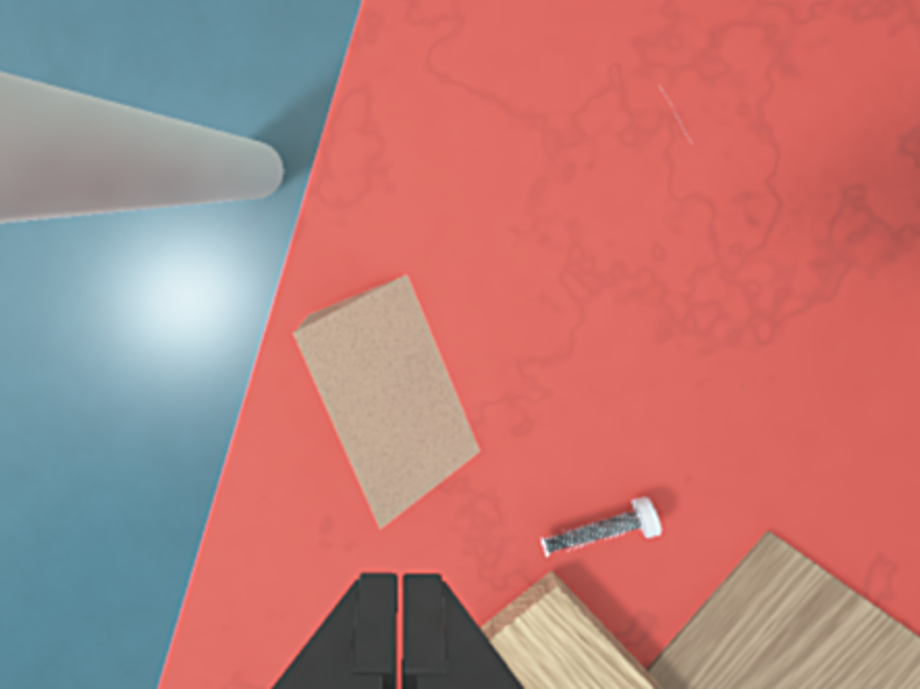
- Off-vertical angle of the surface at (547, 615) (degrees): 90
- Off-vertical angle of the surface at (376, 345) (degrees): 50
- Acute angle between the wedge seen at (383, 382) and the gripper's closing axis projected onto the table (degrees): 67
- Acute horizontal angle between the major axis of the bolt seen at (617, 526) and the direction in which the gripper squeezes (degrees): 19
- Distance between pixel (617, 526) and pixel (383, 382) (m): 0.112
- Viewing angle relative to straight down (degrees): 14
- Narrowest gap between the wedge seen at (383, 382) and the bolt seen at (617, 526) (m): 0.043
